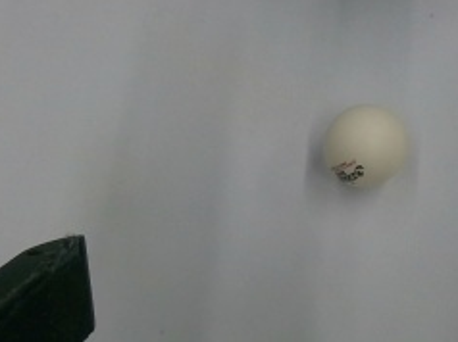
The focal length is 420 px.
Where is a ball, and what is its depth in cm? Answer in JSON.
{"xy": [364, 146], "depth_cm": 19.0}
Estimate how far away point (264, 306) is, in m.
0.223
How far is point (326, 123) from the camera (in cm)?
23.5
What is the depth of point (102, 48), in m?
0.275
